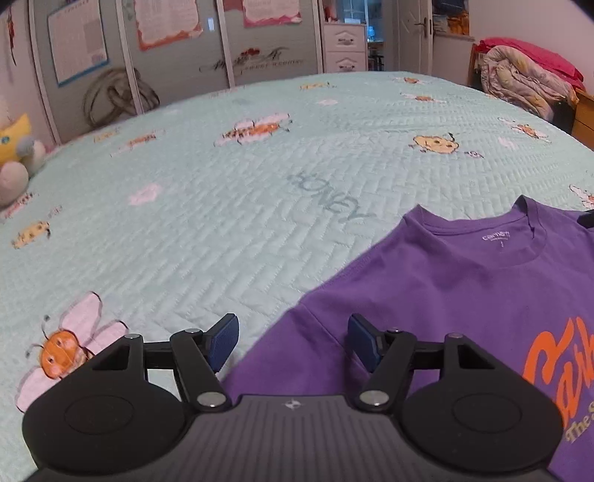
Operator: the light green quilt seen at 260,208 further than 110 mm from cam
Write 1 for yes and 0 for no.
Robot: 1
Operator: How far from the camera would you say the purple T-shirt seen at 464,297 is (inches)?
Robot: It's about 6.5 in away.
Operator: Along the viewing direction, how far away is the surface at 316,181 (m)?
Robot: Roughly 0.315 m.
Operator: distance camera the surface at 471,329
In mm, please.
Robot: The surface at 471,329 sits about 146 mm away.
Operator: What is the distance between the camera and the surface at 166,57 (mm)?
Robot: Its depth is about 1329 mm.
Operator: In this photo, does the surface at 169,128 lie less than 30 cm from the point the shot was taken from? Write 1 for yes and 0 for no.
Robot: 0
